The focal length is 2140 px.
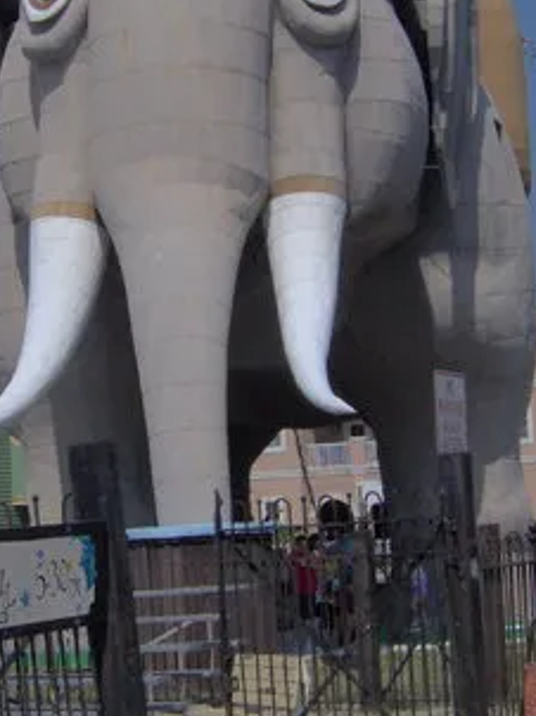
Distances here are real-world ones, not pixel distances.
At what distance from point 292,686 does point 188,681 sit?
3.79 feet

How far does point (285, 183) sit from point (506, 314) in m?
3.13

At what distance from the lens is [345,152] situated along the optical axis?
49.6 feet

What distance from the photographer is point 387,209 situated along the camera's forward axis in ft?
50.9

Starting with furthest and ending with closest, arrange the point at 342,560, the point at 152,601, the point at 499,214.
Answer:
the point at 499,214 > the point at 152,601 > the point at 342,560

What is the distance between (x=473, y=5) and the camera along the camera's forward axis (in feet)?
56.2

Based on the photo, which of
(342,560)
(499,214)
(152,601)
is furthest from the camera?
(499,214)

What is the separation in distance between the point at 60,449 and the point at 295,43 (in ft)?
11.8

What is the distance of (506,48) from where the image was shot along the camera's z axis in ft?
66.8

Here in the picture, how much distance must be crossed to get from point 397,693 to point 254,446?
809 centimetres

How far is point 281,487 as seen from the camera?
55.2 metres

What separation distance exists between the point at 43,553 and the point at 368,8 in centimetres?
847

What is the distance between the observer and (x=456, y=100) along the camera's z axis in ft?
53.4

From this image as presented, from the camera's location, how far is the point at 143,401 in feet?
48.6

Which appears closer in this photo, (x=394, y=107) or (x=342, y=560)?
(x=342, y=560)

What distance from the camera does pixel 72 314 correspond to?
14.6 meters

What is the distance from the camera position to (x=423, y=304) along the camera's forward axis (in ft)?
55.5

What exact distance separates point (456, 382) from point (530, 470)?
1618 inches

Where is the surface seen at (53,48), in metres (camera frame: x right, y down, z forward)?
(-1.52, -2.19, 15.01)

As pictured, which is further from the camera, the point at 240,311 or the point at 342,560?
the point at 240,311

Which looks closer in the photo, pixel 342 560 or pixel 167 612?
pixel 342 560

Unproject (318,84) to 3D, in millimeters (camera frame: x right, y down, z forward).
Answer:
(359, -1915, 14921)

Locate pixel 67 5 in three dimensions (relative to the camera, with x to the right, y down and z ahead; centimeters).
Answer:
(-142, -249, 1499)
